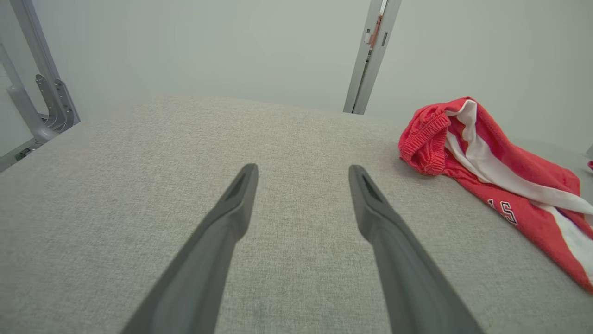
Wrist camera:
Query: What's the distance from my viewpoint to the garment at column 500, row 176? Tell me briefly.
Result: 10.3 inches or so.
Query: What's the distance from my viewpoint to the spot at pixel column 114, row 13? Tell me briefly.
Result: 24.7 inches or so.
Query: What's the distance from my viewpoint to the spot at pixel column 497, row 198? Tell me briefly.
Result: 10.0 inches or so.
Query: What's the distance from my viewpoint to the spot at pixel column 438, row 193? Tell me briefly.
Result: 10.7 inches or so.
Query: What's the distance from my viewpoint to the spot at pixel column 119, row 321? Tell me briefly.
Result: 5.6 inches or so.
Query: What's the distance from my viewpoint to the spot at pixel column 157, row 162? Tell me briefly.
Result: 10.3 inches or so.
